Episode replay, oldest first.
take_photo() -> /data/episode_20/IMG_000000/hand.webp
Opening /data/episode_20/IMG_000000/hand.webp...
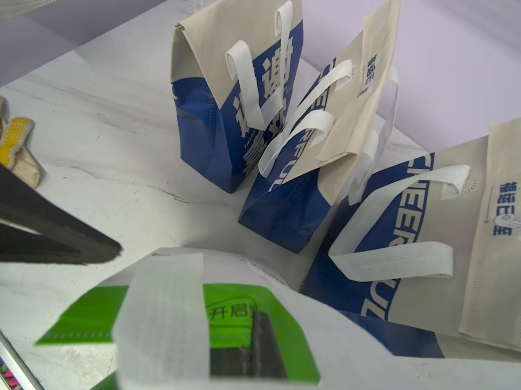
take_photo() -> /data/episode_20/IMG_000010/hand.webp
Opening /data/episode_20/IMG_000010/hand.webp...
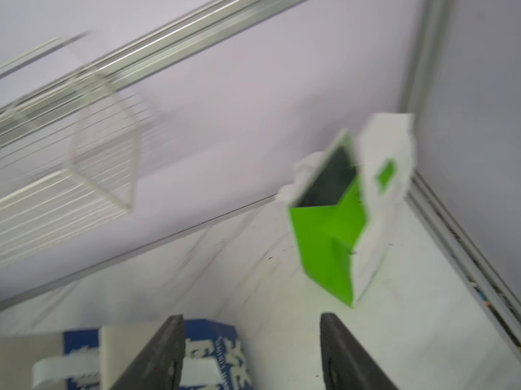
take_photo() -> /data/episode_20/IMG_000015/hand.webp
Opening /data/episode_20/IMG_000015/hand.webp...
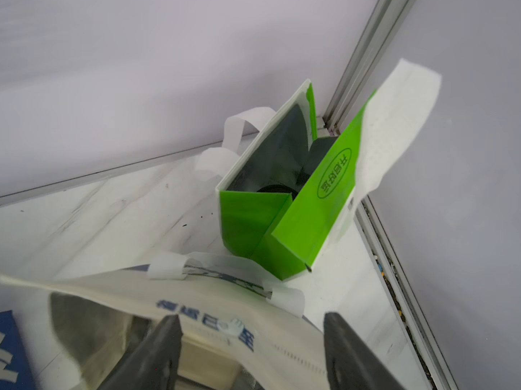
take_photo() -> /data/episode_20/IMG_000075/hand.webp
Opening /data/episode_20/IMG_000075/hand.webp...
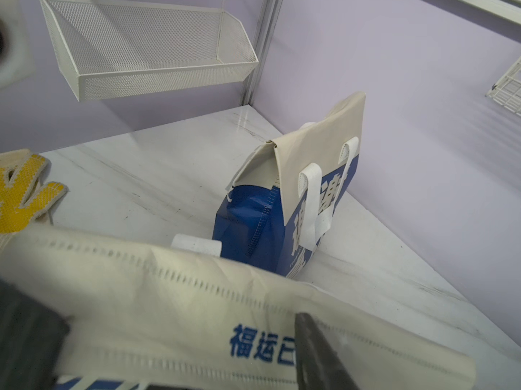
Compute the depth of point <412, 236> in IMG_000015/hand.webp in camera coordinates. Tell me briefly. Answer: About 427 millimeters.
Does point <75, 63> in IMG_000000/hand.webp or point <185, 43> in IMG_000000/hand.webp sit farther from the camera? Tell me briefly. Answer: point <75, 63> in IMG_000000/hand.webp
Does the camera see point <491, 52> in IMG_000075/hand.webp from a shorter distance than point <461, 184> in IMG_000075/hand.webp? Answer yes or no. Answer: Yes
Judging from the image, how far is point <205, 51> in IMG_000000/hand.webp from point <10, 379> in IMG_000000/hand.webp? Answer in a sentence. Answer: I get 424 millimeters.
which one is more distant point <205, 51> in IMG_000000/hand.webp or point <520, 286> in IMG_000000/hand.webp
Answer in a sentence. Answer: Point <205, 51> in IMG_000000/hand.webp sits farther back.
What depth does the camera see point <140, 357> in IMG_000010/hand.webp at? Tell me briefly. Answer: About 72 millimeters from the camera.
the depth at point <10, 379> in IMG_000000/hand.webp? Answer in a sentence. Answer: Its depth is about 286 millimeters.
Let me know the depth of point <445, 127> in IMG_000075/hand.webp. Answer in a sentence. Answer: It's about 456 millimeters away.
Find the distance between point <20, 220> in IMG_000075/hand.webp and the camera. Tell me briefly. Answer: About 325 millimeters from the camera.
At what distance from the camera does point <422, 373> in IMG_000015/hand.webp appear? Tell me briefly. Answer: Roughly 391 millimeters.
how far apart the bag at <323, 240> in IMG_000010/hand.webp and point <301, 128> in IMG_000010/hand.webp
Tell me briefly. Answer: Around 243 millimeters.
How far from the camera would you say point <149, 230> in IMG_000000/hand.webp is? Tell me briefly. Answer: Roughly 377 millimeters.
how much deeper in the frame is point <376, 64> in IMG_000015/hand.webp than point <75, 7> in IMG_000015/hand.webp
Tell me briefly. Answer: 170 millimeters more distance.
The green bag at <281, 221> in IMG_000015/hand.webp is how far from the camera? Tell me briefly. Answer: About 150 millimeters from the camera.
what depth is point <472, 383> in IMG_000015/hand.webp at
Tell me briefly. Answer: 392 millimeters.
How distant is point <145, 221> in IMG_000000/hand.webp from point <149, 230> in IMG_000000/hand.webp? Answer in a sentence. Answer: I get 16 millimeters.
